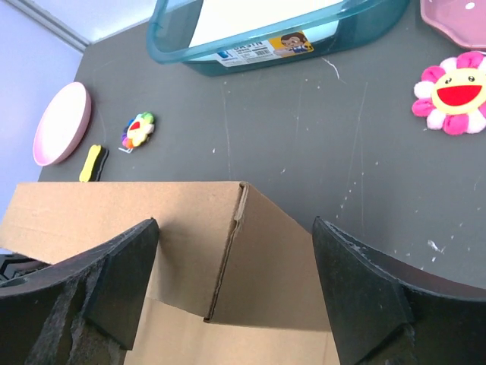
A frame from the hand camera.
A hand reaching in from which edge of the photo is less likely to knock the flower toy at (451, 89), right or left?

left

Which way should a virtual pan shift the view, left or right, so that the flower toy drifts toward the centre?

right

